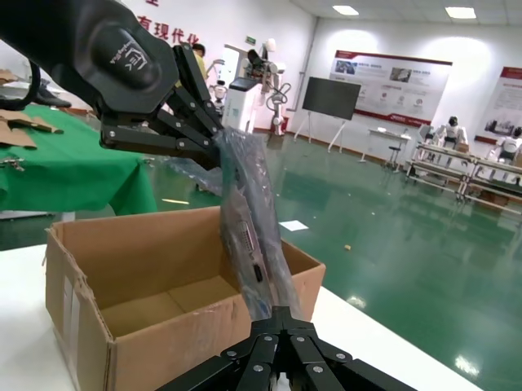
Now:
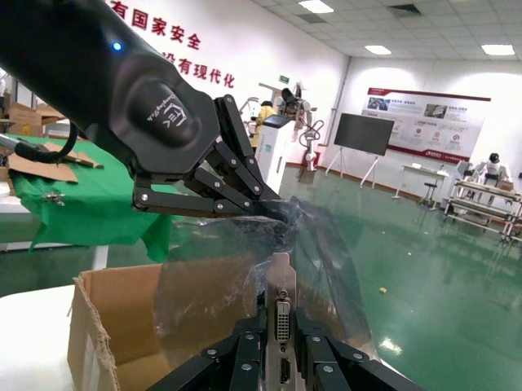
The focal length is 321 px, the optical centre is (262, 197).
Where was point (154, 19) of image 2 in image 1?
out of view
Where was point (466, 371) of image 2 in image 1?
[419, 313]
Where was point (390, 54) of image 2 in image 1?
[357, 15]
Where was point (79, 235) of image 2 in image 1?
[43, 202]
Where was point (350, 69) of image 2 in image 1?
[317, 30]
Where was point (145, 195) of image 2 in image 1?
[113, 132]
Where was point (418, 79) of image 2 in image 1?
[384, 42]
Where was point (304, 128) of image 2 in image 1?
[271, 91]
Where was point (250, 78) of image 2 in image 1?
[215, 39]
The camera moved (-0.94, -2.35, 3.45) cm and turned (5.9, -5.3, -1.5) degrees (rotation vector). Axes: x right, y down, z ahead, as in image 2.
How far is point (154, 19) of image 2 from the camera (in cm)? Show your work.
Match in image 1: out of view, so can't triangulate
Depth ≈ 569.4 cm
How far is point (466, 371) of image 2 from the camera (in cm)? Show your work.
Match in image 1: (419, 313)
Lens distortion: small
Without the rotation = (419, 313) rotated by (-5.9, 5.3, 1.5) degrees = (462, 364)
Shift in y = 364 − 371 = -7 px, too small to triangulate
Depth ≈ 184.7 cm
